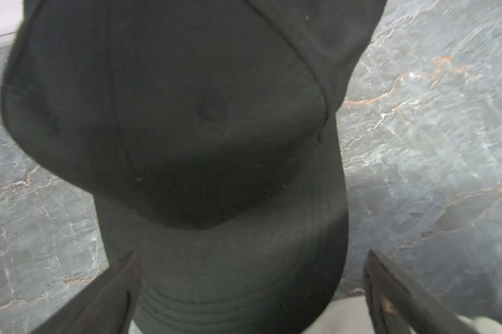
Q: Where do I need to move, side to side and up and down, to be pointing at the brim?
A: Left 0.1 inches and down 2.2 inches.
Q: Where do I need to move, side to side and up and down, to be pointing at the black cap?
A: Left 0.7 inches and up 3.1 inches.
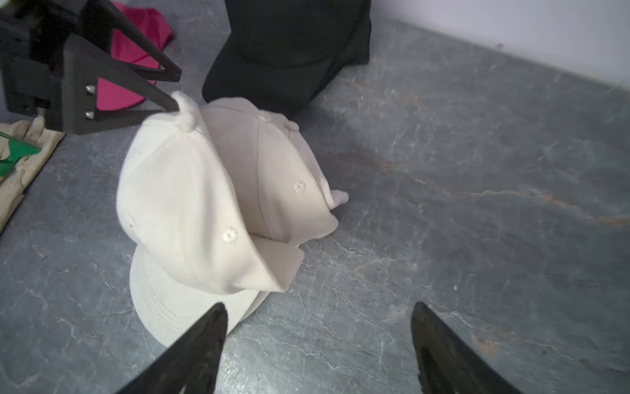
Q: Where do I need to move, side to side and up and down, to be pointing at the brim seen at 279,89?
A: Left 2.0 inches and up 2.8 inches.
